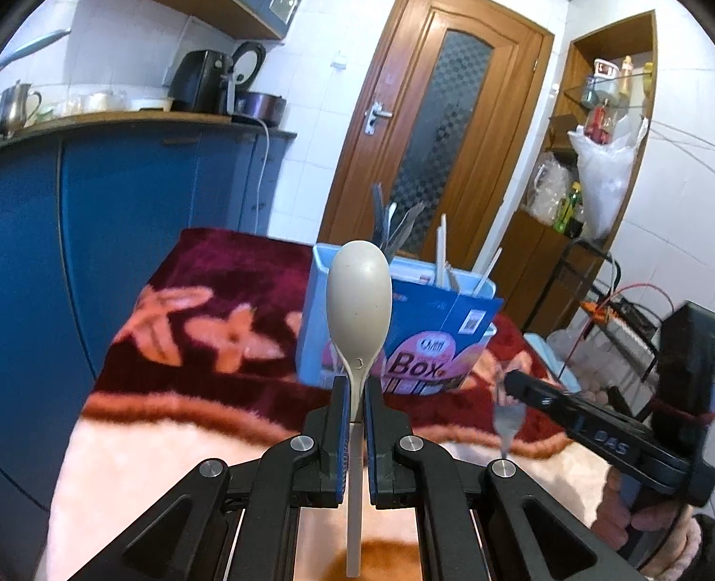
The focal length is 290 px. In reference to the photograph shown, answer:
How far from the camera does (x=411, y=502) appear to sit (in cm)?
6.2

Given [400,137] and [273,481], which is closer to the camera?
[273,481]

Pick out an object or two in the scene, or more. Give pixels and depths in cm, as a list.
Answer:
- plush blanket [184, 316]: 26.6 cm
- wooden door [438, 125]: 125.6 cm
- beige ceramic soup spoon [359, 297]: 11.8 cm
- fork [507, 407]: 18.6 cm

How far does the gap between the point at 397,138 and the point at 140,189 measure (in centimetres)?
116.2

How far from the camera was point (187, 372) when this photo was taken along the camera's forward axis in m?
0.21

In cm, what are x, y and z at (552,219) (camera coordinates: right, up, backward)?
(85.7, 32.8, -107.1)

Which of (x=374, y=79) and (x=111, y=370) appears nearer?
(x=111, y=370)

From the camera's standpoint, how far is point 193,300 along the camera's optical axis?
29.3 centimetres

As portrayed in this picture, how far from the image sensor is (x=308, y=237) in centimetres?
160.5

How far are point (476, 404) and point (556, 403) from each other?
14.8 cm

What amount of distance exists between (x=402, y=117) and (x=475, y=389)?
1.35m

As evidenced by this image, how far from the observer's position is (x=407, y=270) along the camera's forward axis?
0.927ft

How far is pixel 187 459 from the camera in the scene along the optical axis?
0.15 metres

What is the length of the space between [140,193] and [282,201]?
1.03 m

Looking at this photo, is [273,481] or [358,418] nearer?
[273,481]

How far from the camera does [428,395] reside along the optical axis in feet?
0.91

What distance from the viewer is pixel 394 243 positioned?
25.3 centimetres

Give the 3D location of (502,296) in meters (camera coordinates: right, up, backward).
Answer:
(0.639, -0.021, -1.197)
